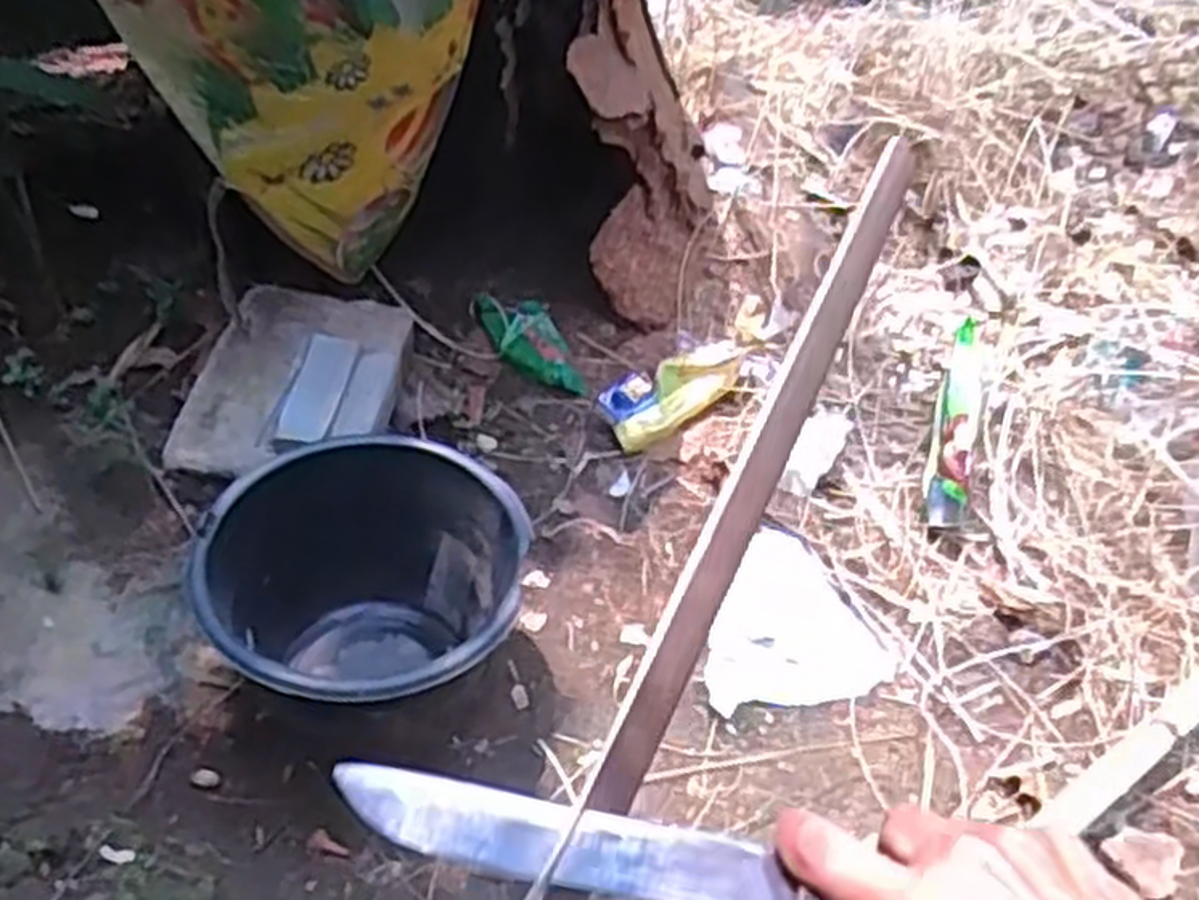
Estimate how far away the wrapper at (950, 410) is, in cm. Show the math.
Endpoints: (969, 317), (941, 529)
True size ~ 24.6 cm
Size in pixels = sqrt((969 - 941)**2 + (529 - 317)**2) = 214 px
Focal length ~ 1150 px
Depth = focal length * true size / size in pixels = 1150 * 24.6 / 214 = 132.2 cm
